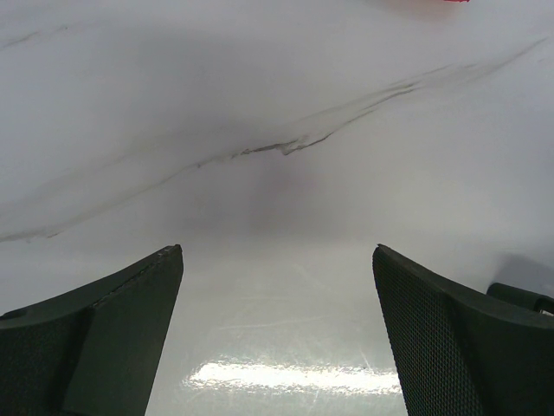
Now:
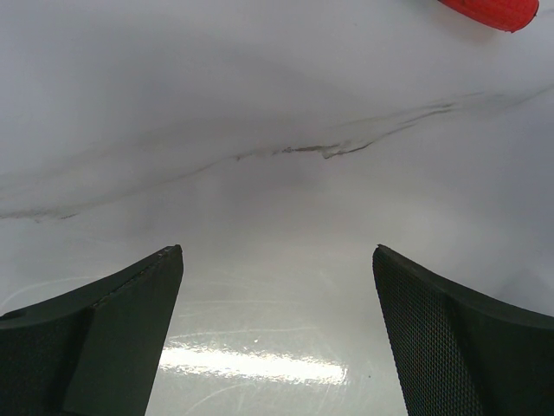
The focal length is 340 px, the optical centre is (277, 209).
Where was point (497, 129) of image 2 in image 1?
[471, 101]
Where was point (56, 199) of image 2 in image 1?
[43, 221]
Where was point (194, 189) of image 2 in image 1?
[161, 199]
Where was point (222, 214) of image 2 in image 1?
[191, 219]
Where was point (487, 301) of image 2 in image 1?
on the gripper
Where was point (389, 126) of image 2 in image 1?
[347, 114]
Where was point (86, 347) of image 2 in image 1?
on the gripper
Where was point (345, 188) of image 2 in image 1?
[310, 181]
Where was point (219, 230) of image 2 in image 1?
[189, 233]
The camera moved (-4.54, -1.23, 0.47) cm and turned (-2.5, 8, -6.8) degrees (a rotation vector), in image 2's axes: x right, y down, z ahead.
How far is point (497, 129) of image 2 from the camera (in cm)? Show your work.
In image 1: (471, 101)
Lens distortion: small
Without the rotation = (471, 101) rotated by (2.5, -8, 6.8) degrees = (426, 112)
Parallax in x = 426 - 497 = -71 px
Pixels from centre = 426 - 277 = 149 px
Depth = (focal length * move right - pixels from centre * move ahead) / parallax = (340 * (-4.54) - 149 * 0.47) / (-71) = (-1543.6 - 70.03) / (-71) = -1613.63 / (-71) = 22.7 cm
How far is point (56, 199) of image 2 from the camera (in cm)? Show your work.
In image 1: (43, 221)
Lens distortion: small
Without the rotation = (43, 221) rotated by (2.5, -8, 6.8) degrees = (-34, 173)
Parallax in x = -34 - 56 = -90 px
Pixels from centre = -34 - 277 = -311 px
Depth = (focal length * move right - pixels from centre * move ahead) / parallax = (340 * (-4.54) - (-311) * 0.47) / (-90) = (-1543.6 - (-146.17)) / (-90) = -1397.43 / (-90) = 15.5 cm
